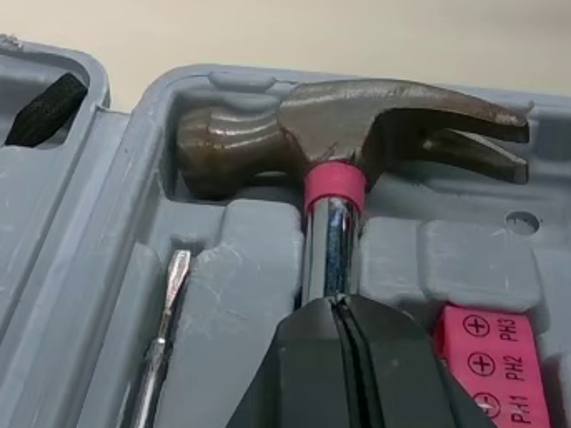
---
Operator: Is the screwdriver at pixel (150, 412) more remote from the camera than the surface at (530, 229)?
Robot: no
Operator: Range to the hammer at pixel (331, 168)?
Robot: about 5.5 inches
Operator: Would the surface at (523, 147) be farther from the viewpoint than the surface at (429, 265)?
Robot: yes
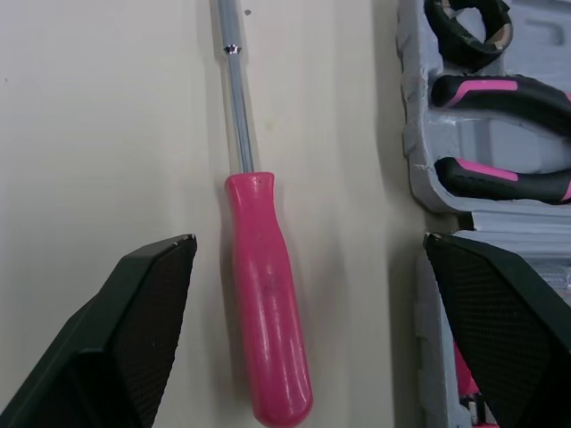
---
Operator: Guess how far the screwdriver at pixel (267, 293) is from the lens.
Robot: about 4.8 inches
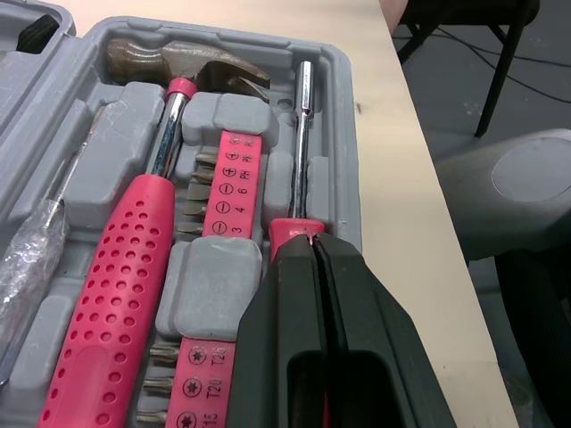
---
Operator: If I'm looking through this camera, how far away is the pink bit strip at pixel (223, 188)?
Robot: about 4.7 inches
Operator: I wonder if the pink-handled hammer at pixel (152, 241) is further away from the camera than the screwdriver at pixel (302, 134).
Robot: no
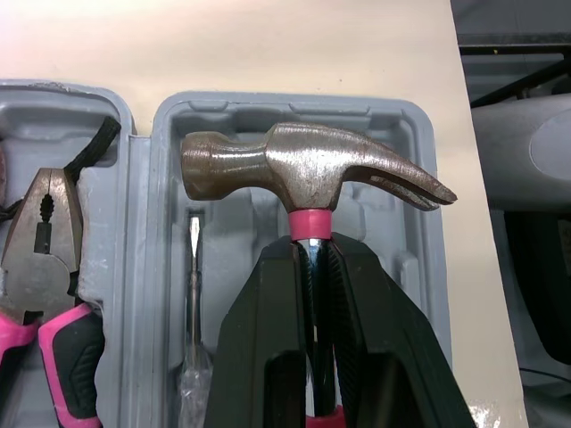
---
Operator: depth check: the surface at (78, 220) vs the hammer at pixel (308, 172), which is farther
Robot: the surface at (78, 220)
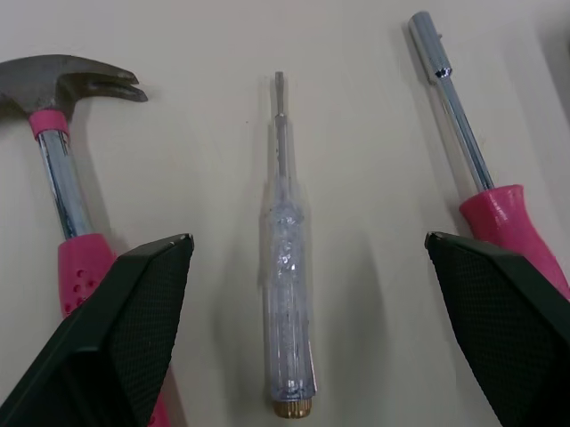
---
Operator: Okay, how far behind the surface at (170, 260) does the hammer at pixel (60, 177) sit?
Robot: about 1.6 inches
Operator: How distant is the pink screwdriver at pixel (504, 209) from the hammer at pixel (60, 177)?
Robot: about 6.4 inches
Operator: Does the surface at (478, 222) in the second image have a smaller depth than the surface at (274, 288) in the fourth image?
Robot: no
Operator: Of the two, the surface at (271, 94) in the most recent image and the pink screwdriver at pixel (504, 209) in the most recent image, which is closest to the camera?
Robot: the pink screwdriver at pixel (504, 209) in the most recent image
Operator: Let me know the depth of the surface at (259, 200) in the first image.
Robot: about 5.7 inches
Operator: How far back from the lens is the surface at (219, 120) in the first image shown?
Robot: about 6.2 inches
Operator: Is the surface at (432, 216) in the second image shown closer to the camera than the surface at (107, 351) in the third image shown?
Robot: no
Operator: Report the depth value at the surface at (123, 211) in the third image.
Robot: about 4.2 inches
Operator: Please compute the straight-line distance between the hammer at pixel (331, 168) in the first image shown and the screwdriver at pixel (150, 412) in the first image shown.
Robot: about 2.4 inches
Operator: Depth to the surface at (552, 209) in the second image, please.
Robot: about 5.9 inches
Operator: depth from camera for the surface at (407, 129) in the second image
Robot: about 5.9 inches
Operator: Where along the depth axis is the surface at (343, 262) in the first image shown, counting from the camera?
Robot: about 5.0 inches
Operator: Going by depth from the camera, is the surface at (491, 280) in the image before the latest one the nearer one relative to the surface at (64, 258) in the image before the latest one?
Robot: no
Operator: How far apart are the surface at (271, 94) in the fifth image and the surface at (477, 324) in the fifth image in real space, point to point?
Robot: about 4.6 inches
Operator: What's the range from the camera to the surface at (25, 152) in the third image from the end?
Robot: about 4.6 inches
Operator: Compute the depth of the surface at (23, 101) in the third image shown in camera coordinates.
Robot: about 5.0 inches
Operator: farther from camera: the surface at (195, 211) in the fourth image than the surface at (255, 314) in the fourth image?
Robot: yes
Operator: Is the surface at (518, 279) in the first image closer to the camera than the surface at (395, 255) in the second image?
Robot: yes
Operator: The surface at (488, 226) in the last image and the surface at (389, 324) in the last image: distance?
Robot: about 2.0 inches
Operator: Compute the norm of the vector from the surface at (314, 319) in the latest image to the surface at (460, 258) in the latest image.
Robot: about 2.5 inches
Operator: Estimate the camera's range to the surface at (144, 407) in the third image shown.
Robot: about 3.5 inches
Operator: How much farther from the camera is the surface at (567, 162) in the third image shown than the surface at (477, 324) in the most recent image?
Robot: 6.2 inches
